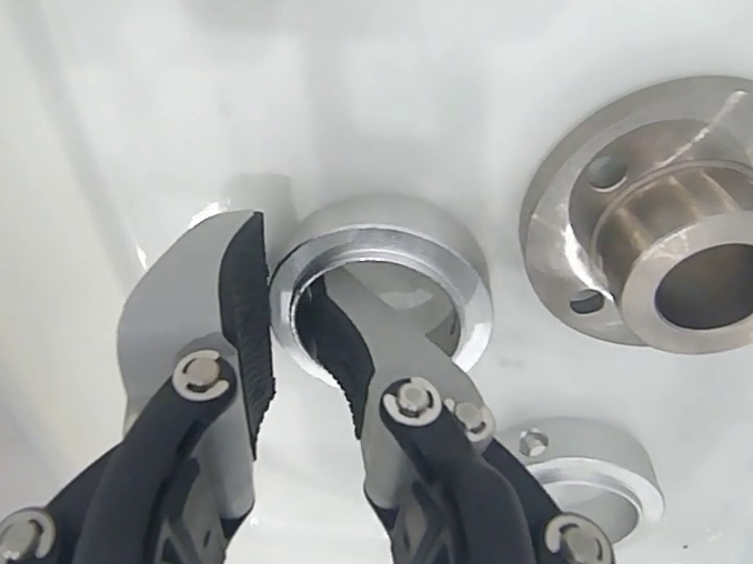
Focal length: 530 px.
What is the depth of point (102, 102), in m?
0.112
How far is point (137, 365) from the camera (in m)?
0.090
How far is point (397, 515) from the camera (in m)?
0.085
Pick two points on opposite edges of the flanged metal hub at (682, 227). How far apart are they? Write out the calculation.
True span: about 4.8 cm
Edges: (662, 349), (708, 76)
Apparent span = sqrt((708 - 662)^2 + (349 - 76)^2) = 277 px
